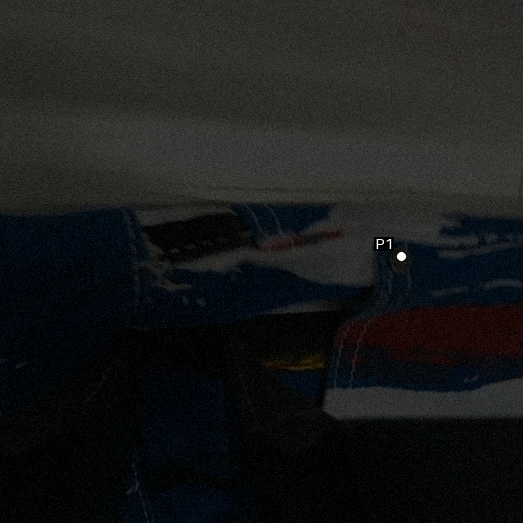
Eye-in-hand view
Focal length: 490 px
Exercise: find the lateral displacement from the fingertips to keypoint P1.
Right by 68 mm

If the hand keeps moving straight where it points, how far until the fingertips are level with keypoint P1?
Roughly 23 mm

